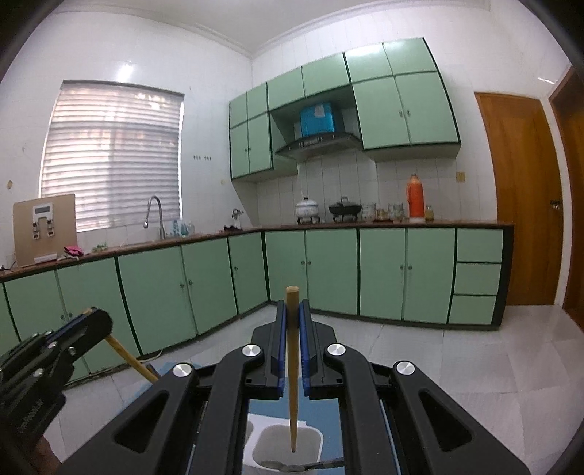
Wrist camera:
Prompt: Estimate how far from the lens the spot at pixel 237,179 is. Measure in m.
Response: 2.45

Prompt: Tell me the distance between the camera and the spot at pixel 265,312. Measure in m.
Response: 2.07

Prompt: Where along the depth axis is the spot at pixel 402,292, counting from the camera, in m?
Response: 1.49

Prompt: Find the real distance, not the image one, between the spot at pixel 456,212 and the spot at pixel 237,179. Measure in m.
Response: 2.32

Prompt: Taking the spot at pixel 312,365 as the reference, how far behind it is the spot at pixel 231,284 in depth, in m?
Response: 1.78

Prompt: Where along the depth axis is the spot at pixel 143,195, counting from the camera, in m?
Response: 1.64

